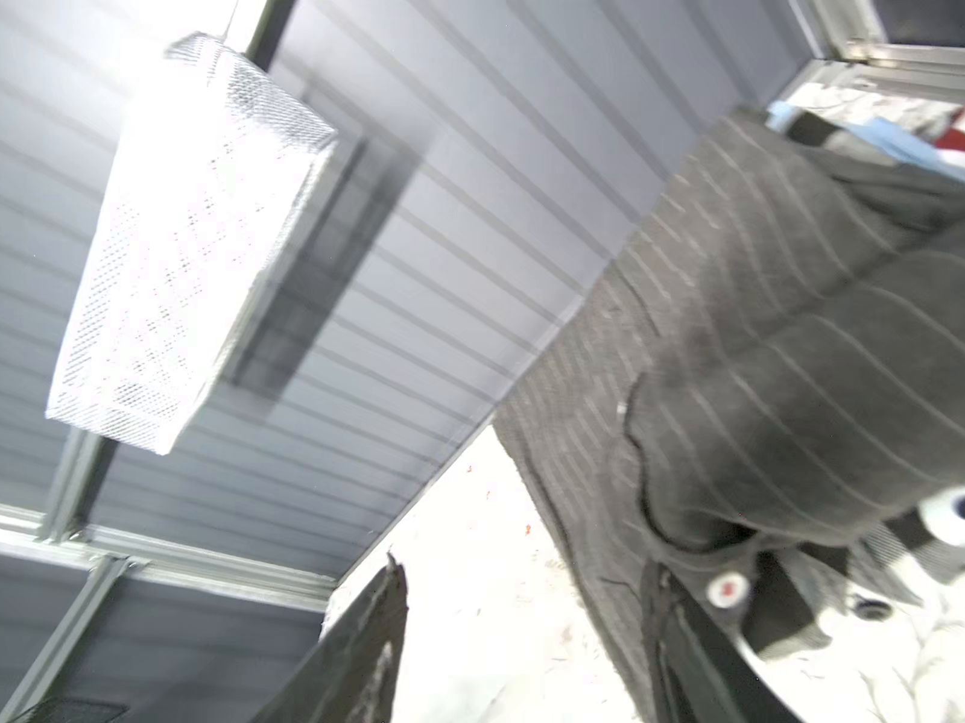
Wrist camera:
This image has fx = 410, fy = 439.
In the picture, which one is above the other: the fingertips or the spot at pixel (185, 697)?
the fingertips
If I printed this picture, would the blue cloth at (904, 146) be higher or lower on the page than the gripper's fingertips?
higher
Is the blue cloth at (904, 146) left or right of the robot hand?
right
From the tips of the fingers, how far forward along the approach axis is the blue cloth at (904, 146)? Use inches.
6.2 in
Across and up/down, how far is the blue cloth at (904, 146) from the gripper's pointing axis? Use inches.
7.2 in right; 3.3 in up
